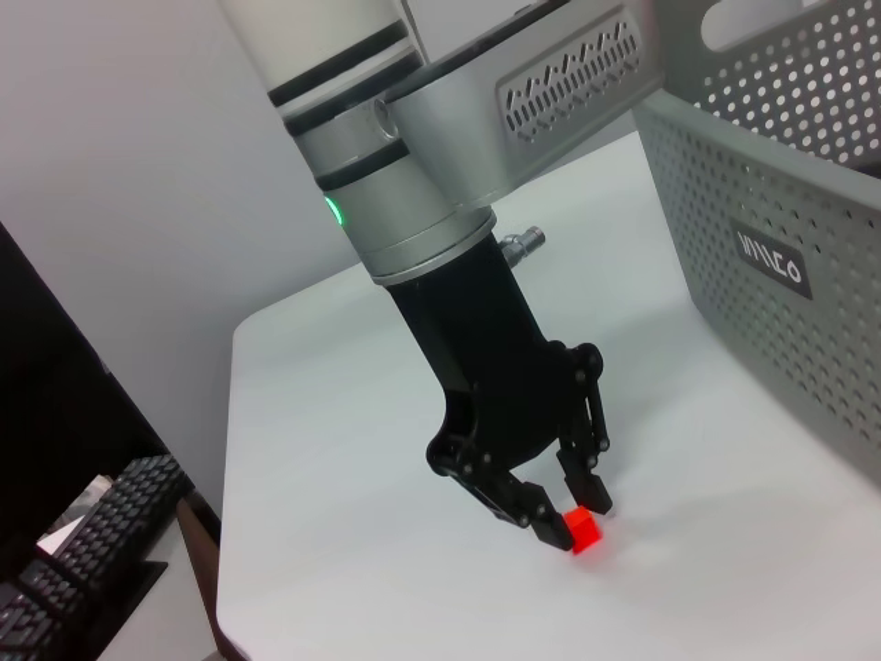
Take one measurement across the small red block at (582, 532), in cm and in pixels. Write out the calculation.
Physical size ≈ 2.1 cm
Opposite edges: (571, 510), (590, 547)
Size in the image = √((590 − 571)² + (547 − 510)²) = 42 px
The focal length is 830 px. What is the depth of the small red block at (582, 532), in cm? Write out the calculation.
Distance = focal length × physical size / size in the image = 830 × 2.1 / 42 = 41.5 cm
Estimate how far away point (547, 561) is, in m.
0.404
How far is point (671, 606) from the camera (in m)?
0.356
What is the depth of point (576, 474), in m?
0.383
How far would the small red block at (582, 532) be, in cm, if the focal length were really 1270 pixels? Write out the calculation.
Distance = focal length × physical size / size in the image = 1270 × 2.1 / 42 = 63.5 cm
